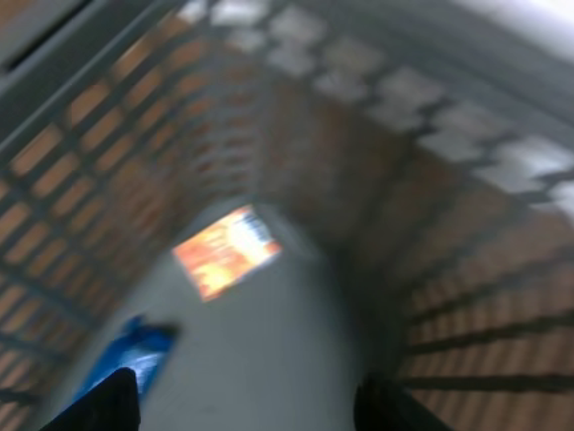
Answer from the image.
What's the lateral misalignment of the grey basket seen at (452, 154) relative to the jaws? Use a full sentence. For the fingers to line up with the grey basket seen at (452, 154), the hand should shift 0.11 m right.
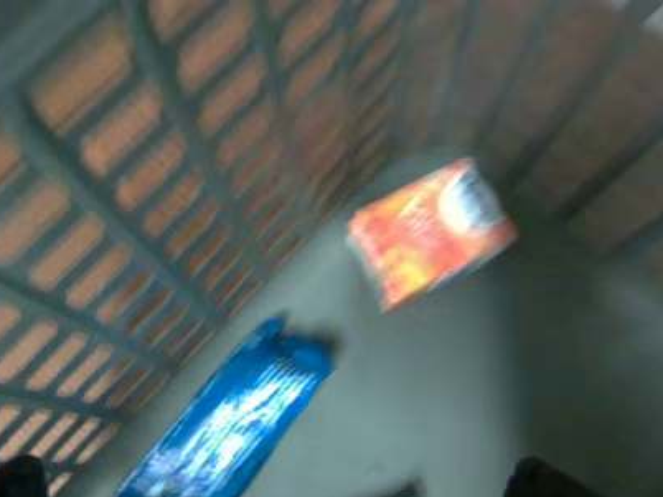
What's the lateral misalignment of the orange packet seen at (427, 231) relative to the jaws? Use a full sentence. For the fingers to line up with the orange packet seen at (427, 231), the hand should shift 0.09 m right.
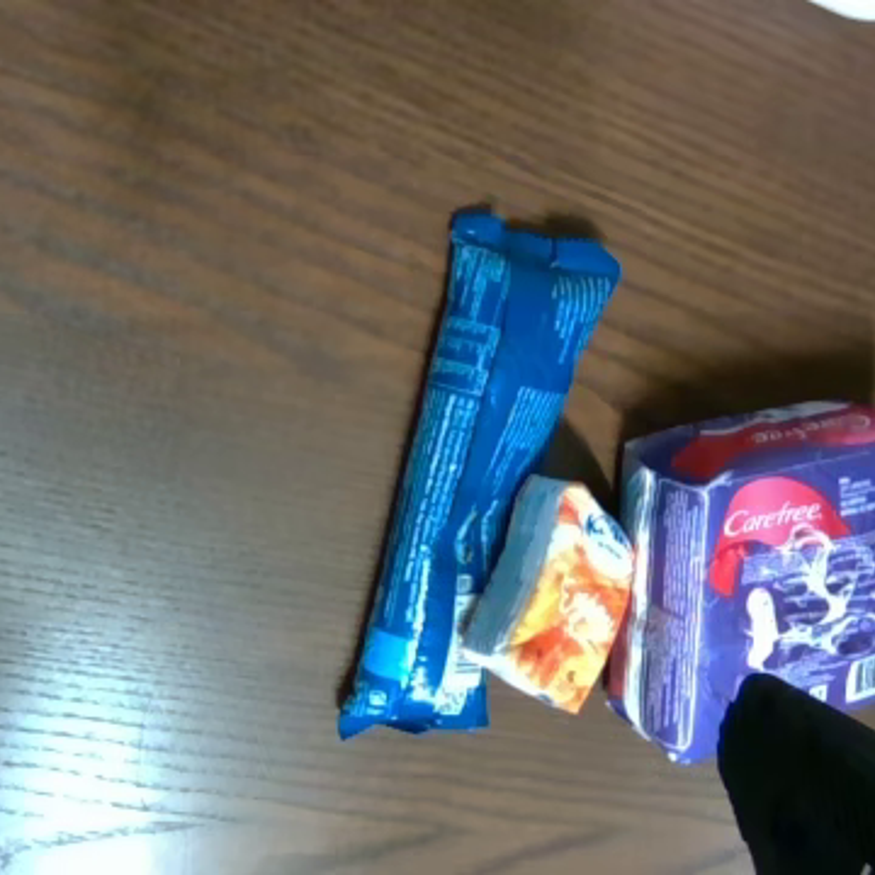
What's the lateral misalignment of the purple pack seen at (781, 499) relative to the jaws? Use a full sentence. For the fingers to line up with the purple pack seen at (781, 499), the hand should shift 0.16 m right.
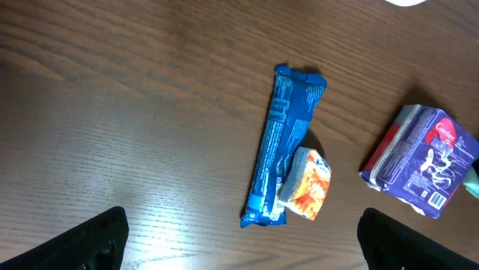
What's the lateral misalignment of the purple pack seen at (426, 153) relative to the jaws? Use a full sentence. For the fingers to line up with the purple pack seen at (426, 153), the hand should shift 0.24 m right.
